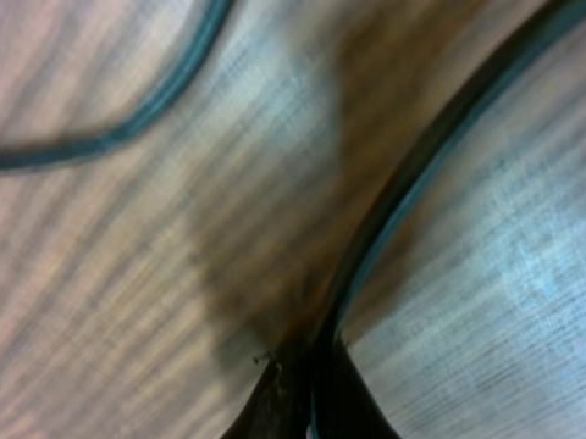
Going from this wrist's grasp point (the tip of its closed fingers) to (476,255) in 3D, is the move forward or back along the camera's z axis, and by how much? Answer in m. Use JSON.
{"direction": "back", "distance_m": 0.017}

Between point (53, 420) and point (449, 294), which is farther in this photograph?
point (53, 420)

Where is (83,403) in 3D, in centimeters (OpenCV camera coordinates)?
(-6.1, 5.4, 12.0)

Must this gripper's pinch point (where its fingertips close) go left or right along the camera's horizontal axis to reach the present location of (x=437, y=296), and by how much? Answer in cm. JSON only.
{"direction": "right", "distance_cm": 2.4}

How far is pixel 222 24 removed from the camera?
68mm

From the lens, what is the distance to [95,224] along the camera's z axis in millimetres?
91

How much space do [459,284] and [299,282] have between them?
34 mm

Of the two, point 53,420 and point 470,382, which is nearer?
point 470,382

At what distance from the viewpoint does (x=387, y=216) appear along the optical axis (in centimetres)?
7.7

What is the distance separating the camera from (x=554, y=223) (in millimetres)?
72

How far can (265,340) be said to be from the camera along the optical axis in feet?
0.319

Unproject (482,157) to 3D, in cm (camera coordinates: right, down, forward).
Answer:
(3.5, -1.1, 6.9)

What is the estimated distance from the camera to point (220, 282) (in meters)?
0.092

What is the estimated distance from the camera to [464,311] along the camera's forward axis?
0.275 ft

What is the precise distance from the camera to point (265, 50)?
0.225ft

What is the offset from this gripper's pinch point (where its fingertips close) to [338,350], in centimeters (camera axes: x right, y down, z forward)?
(0.3, -0.6, -1.0)

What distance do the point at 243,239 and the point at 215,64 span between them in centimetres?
3.5

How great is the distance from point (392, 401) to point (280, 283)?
4.4 cm

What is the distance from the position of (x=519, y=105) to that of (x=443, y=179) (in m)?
0.018

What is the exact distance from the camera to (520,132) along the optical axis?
2.61 inches

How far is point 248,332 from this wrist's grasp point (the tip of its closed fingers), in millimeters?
19

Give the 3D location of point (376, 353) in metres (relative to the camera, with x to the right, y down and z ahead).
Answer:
(0.020, 0.032, 0.093)

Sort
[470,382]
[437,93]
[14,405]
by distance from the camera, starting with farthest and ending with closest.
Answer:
[14,405]
[470,382]
[437,93]

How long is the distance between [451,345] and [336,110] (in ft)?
0.194

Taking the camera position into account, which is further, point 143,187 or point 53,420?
point 53,420

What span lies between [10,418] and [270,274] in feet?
0.342

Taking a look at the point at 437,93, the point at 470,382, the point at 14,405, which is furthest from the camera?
the point at 14,405
